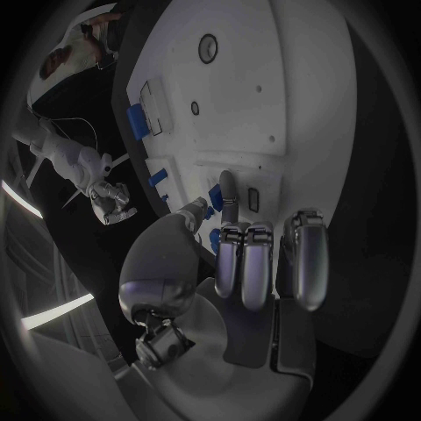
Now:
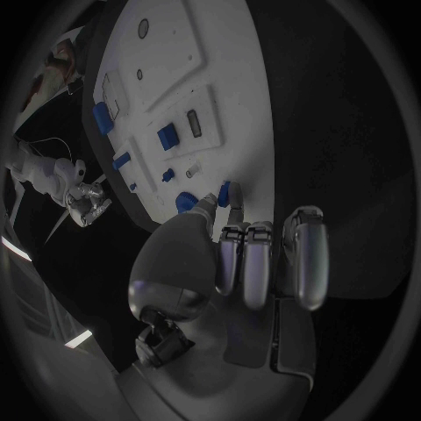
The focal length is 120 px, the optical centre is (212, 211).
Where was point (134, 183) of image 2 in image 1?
[166, 195]
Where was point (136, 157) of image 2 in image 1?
[174, 177]
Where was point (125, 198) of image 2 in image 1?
[150, 191]
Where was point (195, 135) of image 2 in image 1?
[250, 208]
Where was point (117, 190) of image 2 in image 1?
[143, 181]
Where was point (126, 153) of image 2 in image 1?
[163, 170]
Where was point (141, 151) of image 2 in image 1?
[180, 174]
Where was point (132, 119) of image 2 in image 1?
[174, 141]
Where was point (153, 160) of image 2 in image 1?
[192, 189]
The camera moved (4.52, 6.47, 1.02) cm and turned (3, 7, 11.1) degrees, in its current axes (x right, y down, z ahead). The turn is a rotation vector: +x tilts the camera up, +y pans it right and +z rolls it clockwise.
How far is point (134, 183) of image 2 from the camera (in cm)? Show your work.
Match in image 1: (166, 195)
Lens distortion: too large to triangulate
Estimated depth ≈ 26.4 cm
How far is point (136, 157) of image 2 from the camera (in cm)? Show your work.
Match in image 1: (174, 177)
Lens distortion: too large to triangulate
Estimated depth ≈ 19.9 cm
